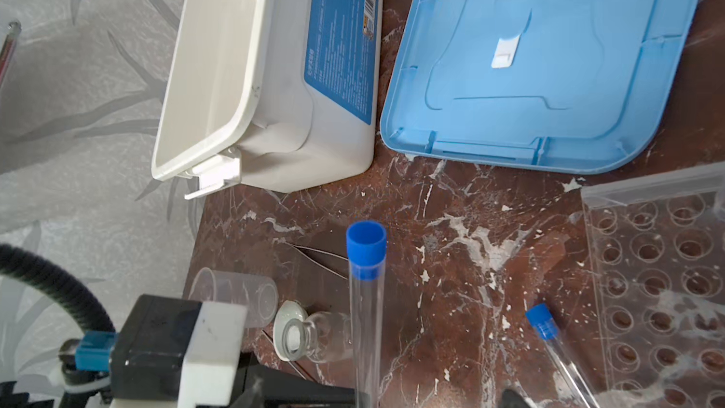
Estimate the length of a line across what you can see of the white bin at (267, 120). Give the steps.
True span ≈ 26.7 cm
Edge pixels: (174, 55), (378, 68)
Span in the image = sqrt((378 - 174)^2 + (68 - 55)^2) = 204 px
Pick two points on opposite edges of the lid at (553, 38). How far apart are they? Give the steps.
True span ≈ 25.2 cm
Edge pixels: (407, 22), (680, 53)
Span in the image = sqrt((680 - 407)^2 + (53 - 22)^2) = 275 px
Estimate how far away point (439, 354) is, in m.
0.289
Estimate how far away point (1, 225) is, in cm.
55.4
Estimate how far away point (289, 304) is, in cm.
41.4
